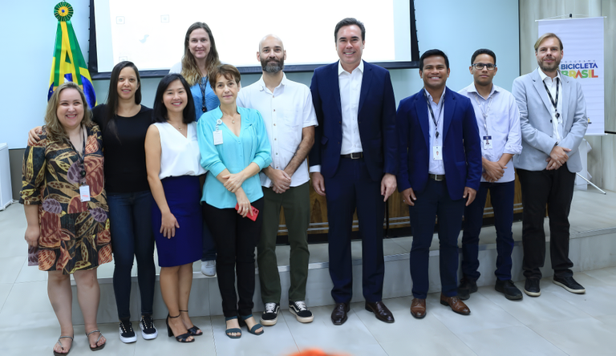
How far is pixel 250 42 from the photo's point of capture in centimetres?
585

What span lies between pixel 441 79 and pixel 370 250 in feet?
3.51

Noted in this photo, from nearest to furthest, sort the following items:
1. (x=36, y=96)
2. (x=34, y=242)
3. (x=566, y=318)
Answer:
1. (x=34, y=242)
2. (x=566, y=318)
3. (x=36, y=96)

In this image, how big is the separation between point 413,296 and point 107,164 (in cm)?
197

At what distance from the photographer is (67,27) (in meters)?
5.33

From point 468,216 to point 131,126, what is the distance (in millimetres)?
2076

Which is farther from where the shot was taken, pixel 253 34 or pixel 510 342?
pixel 253 34

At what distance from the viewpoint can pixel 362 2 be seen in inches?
235

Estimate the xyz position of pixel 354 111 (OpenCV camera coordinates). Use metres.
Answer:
(0.26, -0.38, 2.66)

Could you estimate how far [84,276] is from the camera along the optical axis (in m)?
2.46

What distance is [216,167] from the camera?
2.38 meters

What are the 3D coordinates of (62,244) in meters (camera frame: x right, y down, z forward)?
(-1.21, 0.33, 2.32)

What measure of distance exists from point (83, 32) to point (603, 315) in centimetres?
594

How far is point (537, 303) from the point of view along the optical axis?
9.74 ft

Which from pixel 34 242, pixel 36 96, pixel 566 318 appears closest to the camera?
pixel 34 242

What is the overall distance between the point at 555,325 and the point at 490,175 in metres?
0.93

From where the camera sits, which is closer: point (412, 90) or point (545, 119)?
point (545, 119)

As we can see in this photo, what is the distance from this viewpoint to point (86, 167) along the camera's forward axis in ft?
7.65

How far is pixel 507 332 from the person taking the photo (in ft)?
8.52

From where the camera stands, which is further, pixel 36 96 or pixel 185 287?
pixel 36 96

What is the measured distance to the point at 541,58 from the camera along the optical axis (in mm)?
3086

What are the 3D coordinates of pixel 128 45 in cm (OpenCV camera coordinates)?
(-215, -159, 565)

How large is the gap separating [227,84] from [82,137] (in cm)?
78
